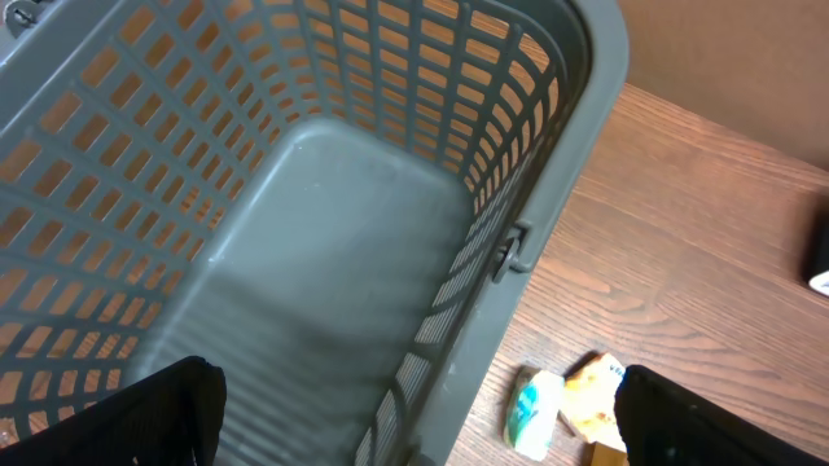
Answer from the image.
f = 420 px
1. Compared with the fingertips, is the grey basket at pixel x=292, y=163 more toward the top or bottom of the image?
The grey basket at pixel x=292, y=163 is closer to the top edge than the fingertips.
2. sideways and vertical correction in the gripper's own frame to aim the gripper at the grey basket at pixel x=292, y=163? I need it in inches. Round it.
The sideways and vertical offset from the gripper's axis to the grey basket at pixel x=292, y=163 is 6 in to the left and 3 in down.
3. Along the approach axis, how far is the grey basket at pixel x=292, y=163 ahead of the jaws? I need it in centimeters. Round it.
About 40 cm.
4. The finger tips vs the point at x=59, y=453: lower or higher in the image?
In the image, the finger tips appear higher than the point at x=59, y=453.
